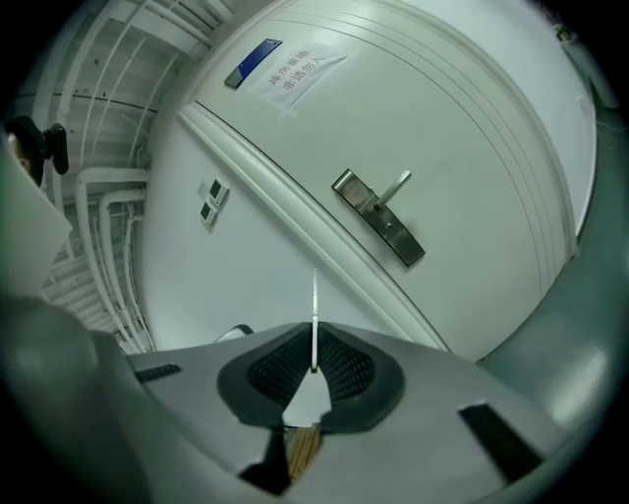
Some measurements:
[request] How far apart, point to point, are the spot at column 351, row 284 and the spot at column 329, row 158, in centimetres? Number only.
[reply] 38.0
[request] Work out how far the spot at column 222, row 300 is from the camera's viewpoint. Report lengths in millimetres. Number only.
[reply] 657
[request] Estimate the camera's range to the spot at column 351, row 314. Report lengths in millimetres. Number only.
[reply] 498
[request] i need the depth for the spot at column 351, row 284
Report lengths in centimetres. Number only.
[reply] 44.3
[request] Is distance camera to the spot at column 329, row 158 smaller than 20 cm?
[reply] nope
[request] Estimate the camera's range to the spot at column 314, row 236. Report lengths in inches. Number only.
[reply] 17.3
